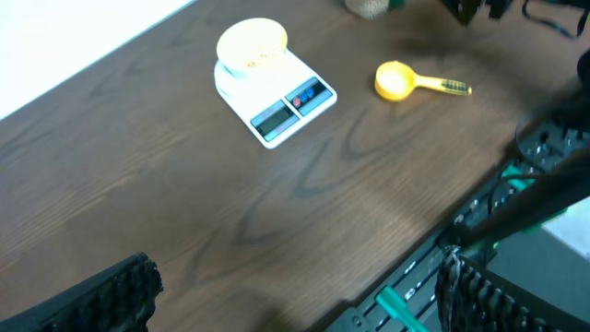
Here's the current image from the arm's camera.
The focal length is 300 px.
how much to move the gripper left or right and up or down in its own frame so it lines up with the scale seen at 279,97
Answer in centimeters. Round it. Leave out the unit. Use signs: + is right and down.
(-3, 5)
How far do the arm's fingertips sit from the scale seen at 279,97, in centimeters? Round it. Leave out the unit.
45
